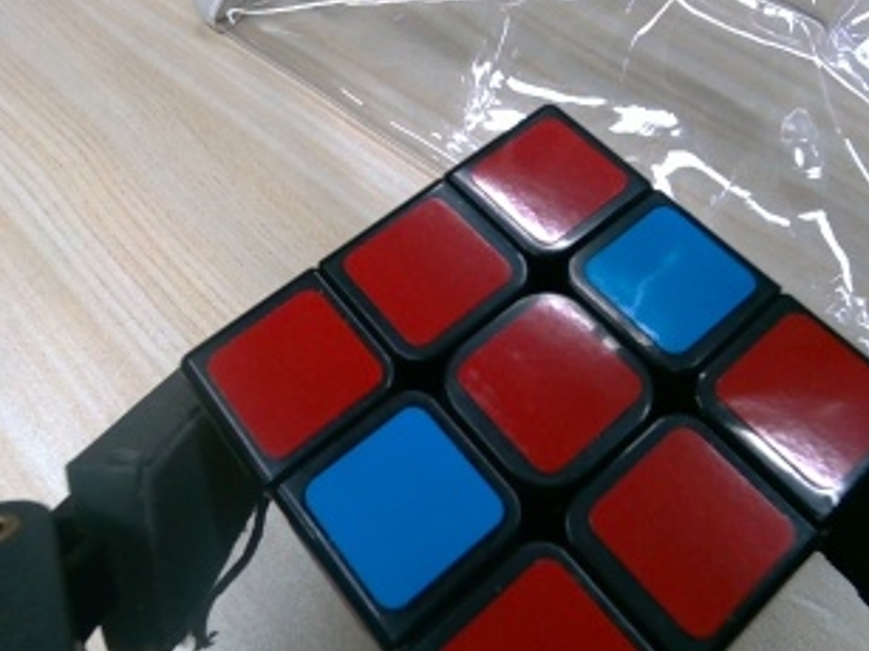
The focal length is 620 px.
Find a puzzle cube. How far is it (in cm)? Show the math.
Pixel: (550, 397)
Endpoints: (342, 246), (751, 616)
Size in pixels = sqrt((751 - 342)^2 + (616 - 246)^2) = 552 px
True size ≈ 5.0 cm
Depth = focal length * true size / size in pixels = 620 * 5.0 / 552 = 5.6 cm
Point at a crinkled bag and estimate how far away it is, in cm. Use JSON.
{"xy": [768, 120], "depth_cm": 15.4}
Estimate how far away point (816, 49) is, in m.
0.16
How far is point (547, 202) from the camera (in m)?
0.07
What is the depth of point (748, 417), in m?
0.06
